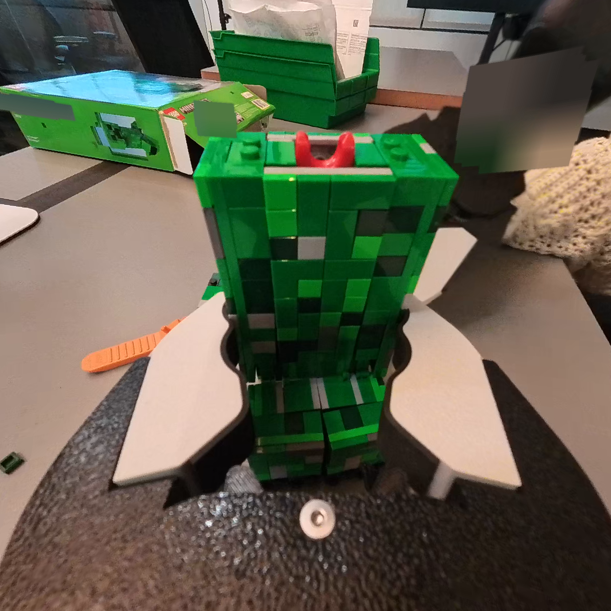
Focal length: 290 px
Give me the range from the camera to the green bin near [294, 75].
Options: 28.3 centimeters | 40.1 centimeters | 56.8 centimeters
56.8 centimeters
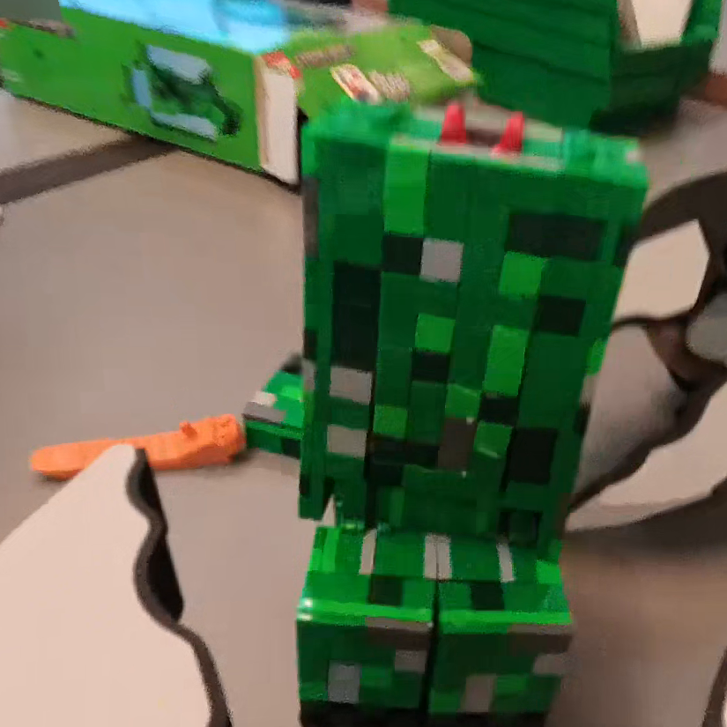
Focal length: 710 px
Give me the range from the camera to the orange brick separator near [204, 444].
Options: 82.2 centimeters | 141.7 centimeters | 47.7 centimeters | 27.7 centimeters
27.7 centimeters
